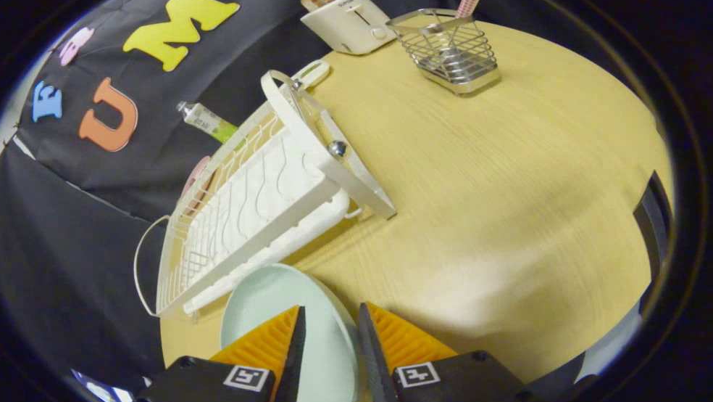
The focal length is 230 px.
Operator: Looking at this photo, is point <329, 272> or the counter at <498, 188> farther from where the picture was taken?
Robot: Point <329, 272>
